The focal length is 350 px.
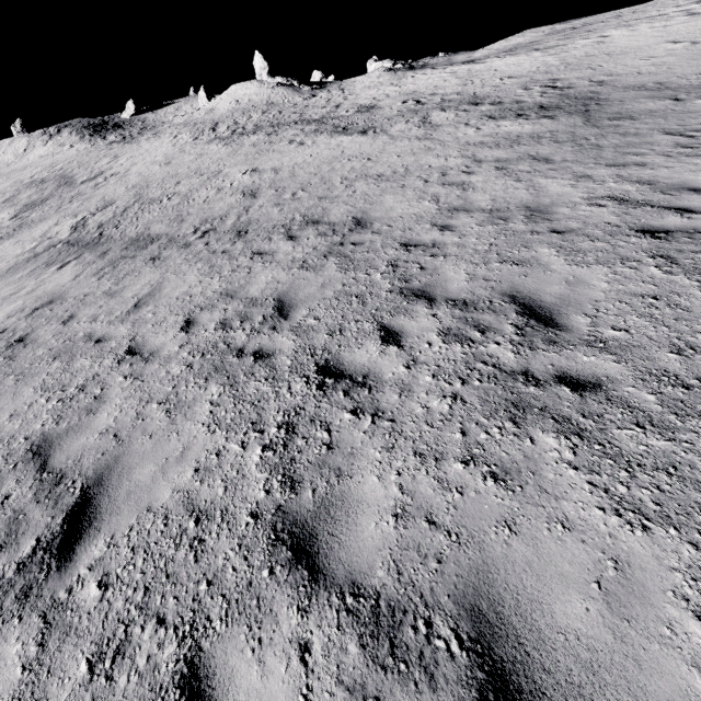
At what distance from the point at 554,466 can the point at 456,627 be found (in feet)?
4.91

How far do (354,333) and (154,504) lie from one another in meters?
3.23

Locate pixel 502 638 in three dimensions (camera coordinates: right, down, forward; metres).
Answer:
(0.93, 1.77, 2.16)

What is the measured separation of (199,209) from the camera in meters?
14.7

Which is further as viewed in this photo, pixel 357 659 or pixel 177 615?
pixel 177 615

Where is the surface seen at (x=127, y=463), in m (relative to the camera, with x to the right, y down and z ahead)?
(-2.61, 1.33, 4.11)

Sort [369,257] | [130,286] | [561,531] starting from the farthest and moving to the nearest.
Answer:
[130,286], [369,257], [561,531]

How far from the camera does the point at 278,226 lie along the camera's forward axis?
35.4 feet

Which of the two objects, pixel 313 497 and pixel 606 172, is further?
pixel 606 172

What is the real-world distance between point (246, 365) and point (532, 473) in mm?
3925

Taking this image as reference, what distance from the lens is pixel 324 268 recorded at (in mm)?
7445

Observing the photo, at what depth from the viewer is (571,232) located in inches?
250

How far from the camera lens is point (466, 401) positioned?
12.3 feet

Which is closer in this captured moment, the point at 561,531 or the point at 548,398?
the point at 561,531

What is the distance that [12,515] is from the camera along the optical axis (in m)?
3.86

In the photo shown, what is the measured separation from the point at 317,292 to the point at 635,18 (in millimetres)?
37675

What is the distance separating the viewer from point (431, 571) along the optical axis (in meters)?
2.54

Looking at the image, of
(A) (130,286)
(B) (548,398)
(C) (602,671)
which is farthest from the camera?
(A) (130,286)

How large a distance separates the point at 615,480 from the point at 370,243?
653cm

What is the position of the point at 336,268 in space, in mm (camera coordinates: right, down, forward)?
(-286, -1702, 7312)

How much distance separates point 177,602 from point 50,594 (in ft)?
4.19

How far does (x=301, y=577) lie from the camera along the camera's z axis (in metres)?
2.70

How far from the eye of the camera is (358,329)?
210 inches
